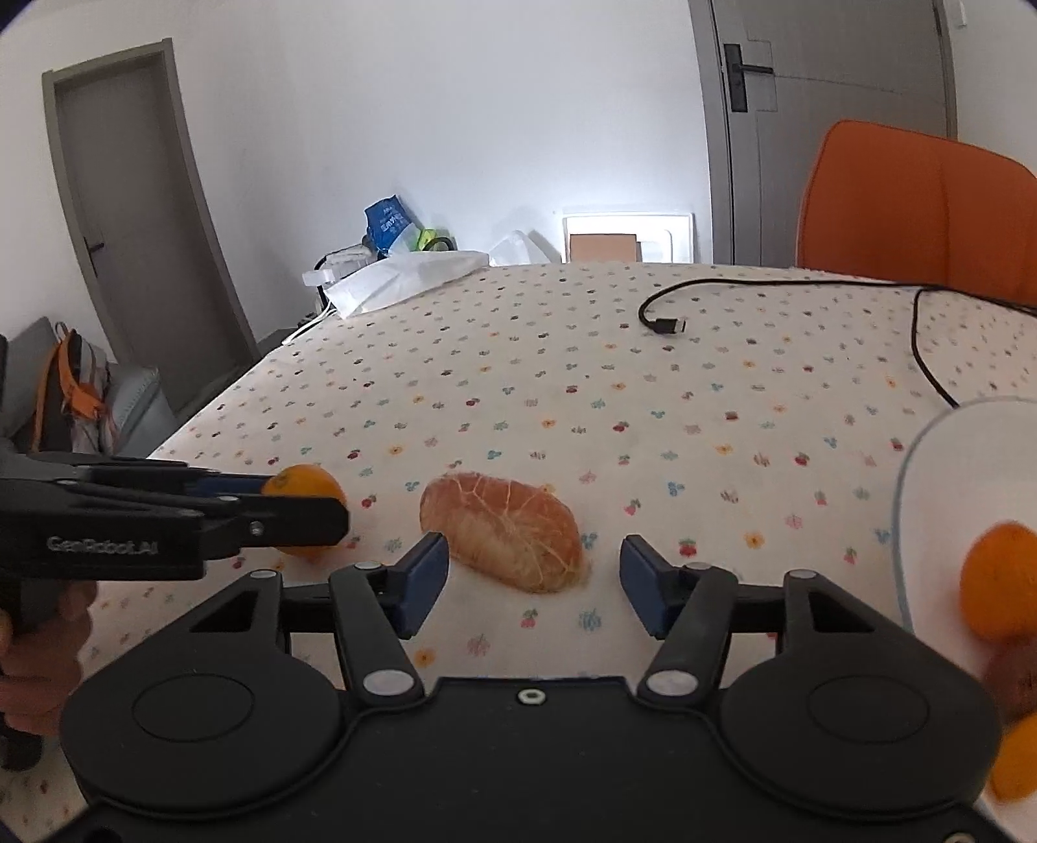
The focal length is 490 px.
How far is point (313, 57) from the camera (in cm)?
148.4
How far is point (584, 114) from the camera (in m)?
1.382
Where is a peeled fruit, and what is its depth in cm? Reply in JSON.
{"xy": [503, 530], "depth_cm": 17.3}
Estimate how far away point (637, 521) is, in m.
0.185
